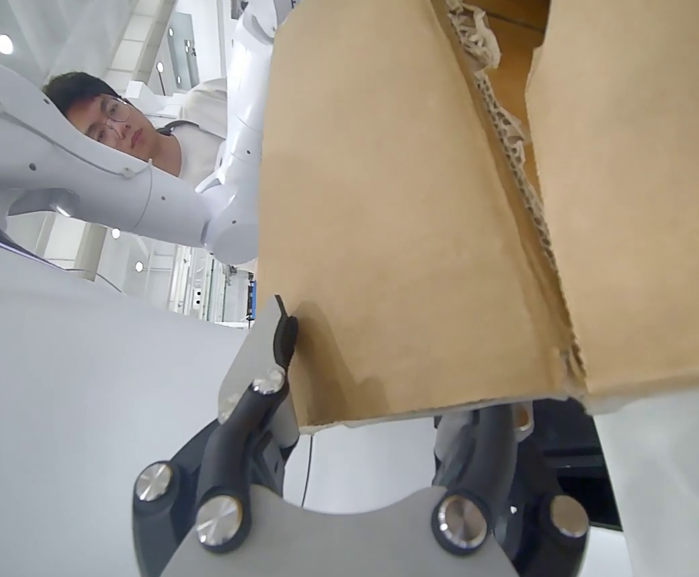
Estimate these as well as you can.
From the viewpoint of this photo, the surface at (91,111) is 64.6 cm away.
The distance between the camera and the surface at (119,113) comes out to 69.4 cm.
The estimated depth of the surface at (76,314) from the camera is 23.2 cm.
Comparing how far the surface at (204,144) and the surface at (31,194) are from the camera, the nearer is the surface at (31,194).
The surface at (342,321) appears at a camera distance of 13.0 cm.
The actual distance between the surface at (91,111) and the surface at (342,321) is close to 83.0 cm.
